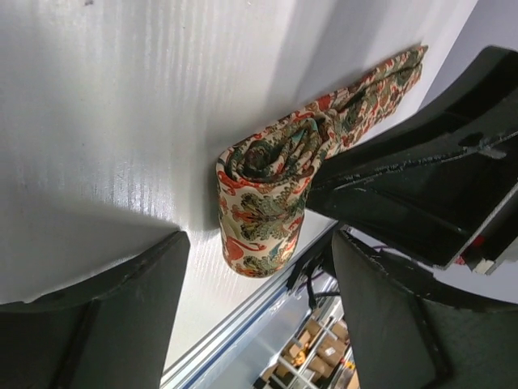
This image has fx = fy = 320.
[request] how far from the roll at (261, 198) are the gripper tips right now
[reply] about 2.6 cm
